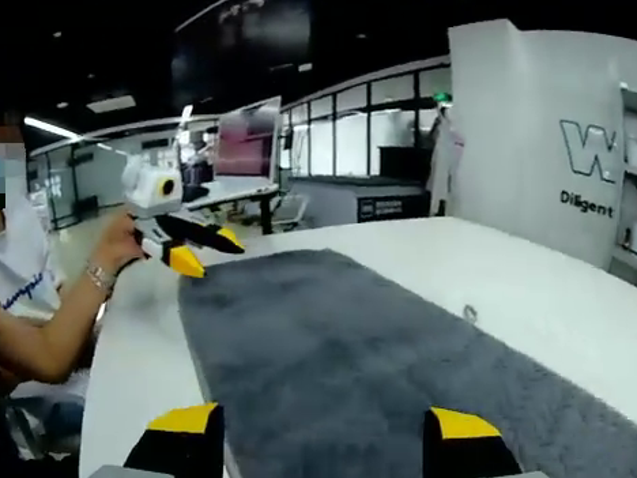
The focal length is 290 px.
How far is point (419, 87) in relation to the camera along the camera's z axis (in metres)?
3.454

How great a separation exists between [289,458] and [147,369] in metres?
0.193

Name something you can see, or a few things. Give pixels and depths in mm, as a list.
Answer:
- towel (369,349): 290 mm

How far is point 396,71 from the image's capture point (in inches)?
141.81

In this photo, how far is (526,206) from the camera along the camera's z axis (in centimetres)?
206.6

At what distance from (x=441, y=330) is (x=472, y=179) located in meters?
2.563

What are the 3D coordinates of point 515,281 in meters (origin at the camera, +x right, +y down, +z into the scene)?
(0.402, 0.072, 0.487)

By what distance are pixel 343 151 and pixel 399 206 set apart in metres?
2.844

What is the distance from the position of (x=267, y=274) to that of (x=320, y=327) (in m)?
0.191

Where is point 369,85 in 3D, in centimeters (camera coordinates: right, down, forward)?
(82.7, -256.8, 424.6)

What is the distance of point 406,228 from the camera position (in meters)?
0.877

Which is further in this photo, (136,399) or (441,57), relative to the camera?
(441,57)

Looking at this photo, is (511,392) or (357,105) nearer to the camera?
(511,392)

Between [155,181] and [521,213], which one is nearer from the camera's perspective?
[155,181]

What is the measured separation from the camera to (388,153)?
4036mm

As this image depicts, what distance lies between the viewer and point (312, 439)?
0.586 ft

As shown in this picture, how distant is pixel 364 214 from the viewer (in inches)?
95.18

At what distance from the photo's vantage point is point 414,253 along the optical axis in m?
0.632
